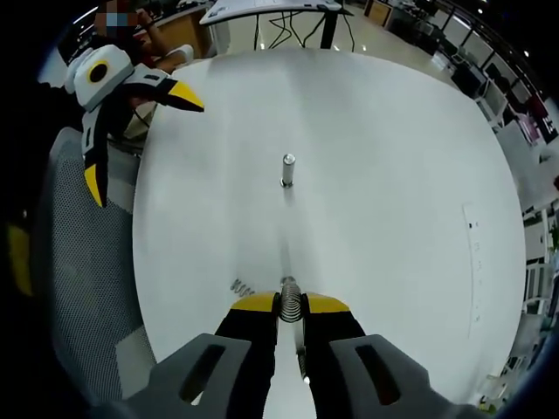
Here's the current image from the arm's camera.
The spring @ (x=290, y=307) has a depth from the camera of 105mm.
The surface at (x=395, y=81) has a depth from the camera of 311mm.
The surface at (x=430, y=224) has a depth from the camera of 225mm.
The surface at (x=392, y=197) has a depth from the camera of 232mm.
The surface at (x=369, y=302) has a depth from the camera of 197mm.
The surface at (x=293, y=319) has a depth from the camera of 99mm.
